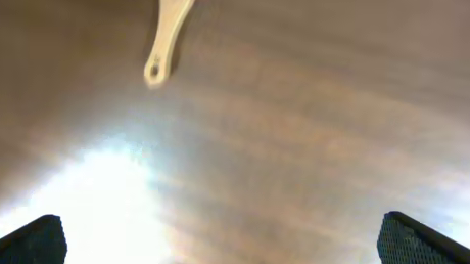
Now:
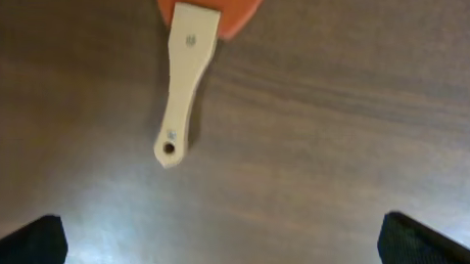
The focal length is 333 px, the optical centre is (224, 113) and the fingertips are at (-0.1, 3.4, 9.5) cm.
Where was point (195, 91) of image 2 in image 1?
[178, 29]
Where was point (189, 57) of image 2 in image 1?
[175, 2]
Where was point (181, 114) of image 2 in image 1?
[166, 46]
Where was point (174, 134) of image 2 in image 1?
[158, 60]
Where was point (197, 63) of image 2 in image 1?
[180, 7]
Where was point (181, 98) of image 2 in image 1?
[166, 32]
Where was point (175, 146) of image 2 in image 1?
[158, 70]
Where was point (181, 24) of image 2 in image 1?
out of view
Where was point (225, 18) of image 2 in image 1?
out of view
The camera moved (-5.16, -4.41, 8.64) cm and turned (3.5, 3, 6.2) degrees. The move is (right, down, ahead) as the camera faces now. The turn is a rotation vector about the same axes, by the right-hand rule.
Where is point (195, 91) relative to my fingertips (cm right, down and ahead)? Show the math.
Match in image 1: (178, 29)
Lens distortion: small
With the camera's turn undone = (178, 29) rotated by (-3.5, -3, -6.2) degrees = (153, 56)
Parallax in x = 153 - 195 = -42 px
Pixels from centre = 153 - 224 = -71 px
Depth = (focal length × move right - pixels from centre × move ahead) / parallax = (333 × (-5.16) - (-71) × 8.64) / (-42) = (-1718.28 - (-613.44)) / (-42) = -1104.84 / (-42) = 26.3 cm
Right of the camera = (x - centre x) × depth / focal length = (195 - 224) × 26.3 / 333 = -2.3 cm
Down from the camera = (y - centre y) × depth / focal length = (91 - 113) × 26.3 / 333 = -1.7 cm
Offset = (right, down, depth) - fingertips = (-2.3, -1.7, 26.3) - (-0.1, 3.4, 9.5) = (-2.2, -5.1, 16.8) cm
Between the fingers? no
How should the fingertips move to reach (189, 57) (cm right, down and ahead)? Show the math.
Match in image 1: (175, 2)
Lens distortion: small
With the camera's turn undone = (175, 2) rotated by (-3.5, -3, -6.2) degrees = (148, 30)
Parallax in x = 148 - 189 = -41 px
Pixels from centre = 148 - 224 = -76 px
Depth = (focal length × move right - pixels from centre × move ahead) / parallax = (333 × (-5.16) - (-76) × 8.64) / (-41) = (-1718.28 - (-656.64)) / (-41) = -1061.64 / (-41) = 25.9 cm
Right of the camera = (x - centre x) × depth / focal length = (189 - 224) × 25.9 / 333 = -2.7 cm
Down from the camera = (y - centre y) × depth / focal length = (57 - 113) × 25.9 / 333 = -4.4 cm
Offset = (right, down, depth) - fingertips = (-2.7, -4.4, 25.9) - (-0.1, 3.4, 9.5) = (-2.6, -7.8, 16.4) cm
Between the fingers? no
